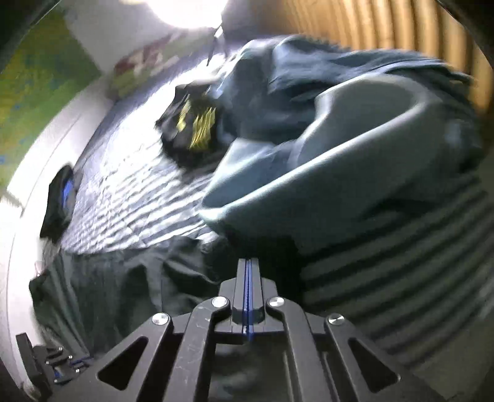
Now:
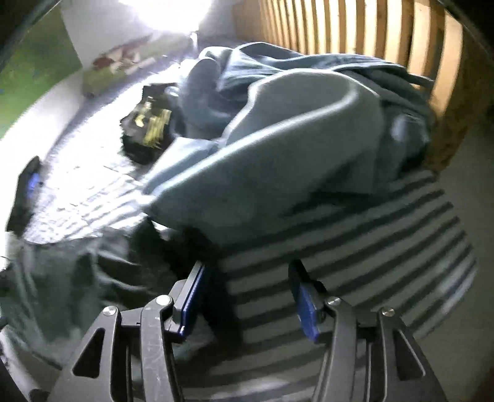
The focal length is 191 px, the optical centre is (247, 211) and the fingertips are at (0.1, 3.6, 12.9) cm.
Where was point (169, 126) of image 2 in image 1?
[216, 127]
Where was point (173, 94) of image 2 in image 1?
[214, 95]
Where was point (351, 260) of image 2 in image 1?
[410, 266]
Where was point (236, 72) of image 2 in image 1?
[288, 71]
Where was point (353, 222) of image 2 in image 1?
[415, 229]
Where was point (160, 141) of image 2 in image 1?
[208, 142]
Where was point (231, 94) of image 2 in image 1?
[286, 94]
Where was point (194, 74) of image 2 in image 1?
[241, 74]
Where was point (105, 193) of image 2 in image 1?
[151, 199]
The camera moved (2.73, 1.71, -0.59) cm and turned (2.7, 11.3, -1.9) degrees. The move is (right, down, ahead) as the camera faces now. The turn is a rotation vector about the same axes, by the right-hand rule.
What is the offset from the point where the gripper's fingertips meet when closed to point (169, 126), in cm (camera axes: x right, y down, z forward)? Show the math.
Match in image 1: (216, 127)
Lens distortion: too large to triangulate
Estimated depth ~ 23.7 cm
Right of the camera ~ -11.3 cm
Down from the camera ~ -12.2 cm
From the fingertips = (right, down, depth) - fingertips = (-11.3, -12.2, 23.7) - (0.1, 3.6, 12.9) = (-11.4, -15.8, 10.8) cm
Would closing now pinch that exact spot? no
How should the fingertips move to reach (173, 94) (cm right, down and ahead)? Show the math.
Match in image 1: (214, 95)
Lens distortion: too large to triangulate
Estimated depth ~ 21.9 cm
Right of the camera ~ -10.6 cm
Down from the camera ~ -16.8 cm
From the fingertips = (right, down, depth) - fingertips = (-10.6, -16.8, 21.9) - (0.1, 3.6, 12.9) = (-10.7, -20.4, 9.0) cm
Would closing now pinch that exact spot? no
